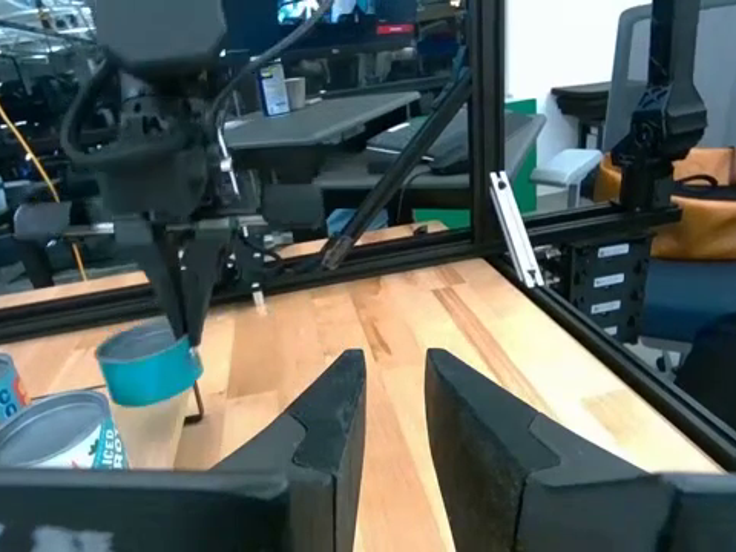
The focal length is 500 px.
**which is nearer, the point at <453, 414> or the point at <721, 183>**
the point at <453, 414>

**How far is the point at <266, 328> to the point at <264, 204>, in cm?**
25 centimetres

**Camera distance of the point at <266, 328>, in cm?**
55 centimetres

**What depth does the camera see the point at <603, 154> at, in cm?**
129 centimetres

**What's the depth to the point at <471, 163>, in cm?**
62 centimetres

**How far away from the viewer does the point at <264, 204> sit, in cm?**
33 centimetres

